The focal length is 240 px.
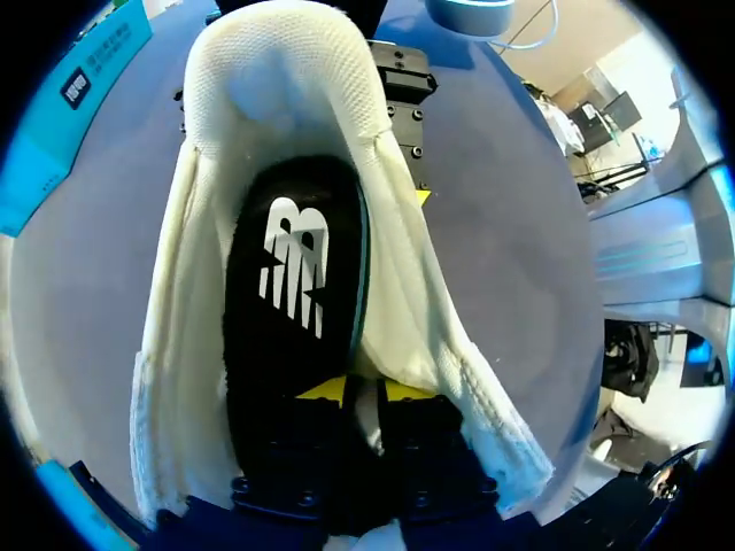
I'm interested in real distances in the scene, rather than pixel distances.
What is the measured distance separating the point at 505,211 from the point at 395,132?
0.134 m

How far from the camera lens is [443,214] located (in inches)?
6.32

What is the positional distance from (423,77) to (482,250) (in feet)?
0.412

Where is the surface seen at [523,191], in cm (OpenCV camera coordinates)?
(14.9, -8.5, 18.3)

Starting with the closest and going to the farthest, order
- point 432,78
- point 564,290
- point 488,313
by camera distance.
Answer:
point 432,78, point 488,313, point 564,290

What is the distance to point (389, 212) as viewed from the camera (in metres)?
0.073

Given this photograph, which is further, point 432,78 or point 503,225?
point 503,225

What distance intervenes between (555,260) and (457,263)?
125mm

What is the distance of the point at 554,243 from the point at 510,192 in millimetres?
72

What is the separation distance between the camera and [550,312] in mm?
175

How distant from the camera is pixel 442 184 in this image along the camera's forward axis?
0.536ft

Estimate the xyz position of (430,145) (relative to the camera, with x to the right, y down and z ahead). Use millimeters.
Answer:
(51, -108, 166)

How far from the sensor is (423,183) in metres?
0.096

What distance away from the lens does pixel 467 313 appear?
0.156 m

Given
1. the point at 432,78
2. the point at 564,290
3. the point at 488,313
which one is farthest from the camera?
the point at 564,290

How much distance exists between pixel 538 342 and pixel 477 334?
2.95 inches

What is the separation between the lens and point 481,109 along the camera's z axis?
189 millimetres

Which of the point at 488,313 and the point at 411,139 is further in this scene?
the point at 488,313

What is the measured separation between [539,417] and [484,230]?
189 mm

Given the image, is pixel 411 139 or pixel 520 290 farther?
pixel 520 290

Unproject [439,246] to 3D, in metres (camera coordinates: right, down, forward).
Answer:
(0.049, -0.023, 0.157)

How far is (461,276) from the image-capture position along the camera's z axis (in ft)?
0.518

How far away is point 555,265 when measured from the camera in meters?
0.183
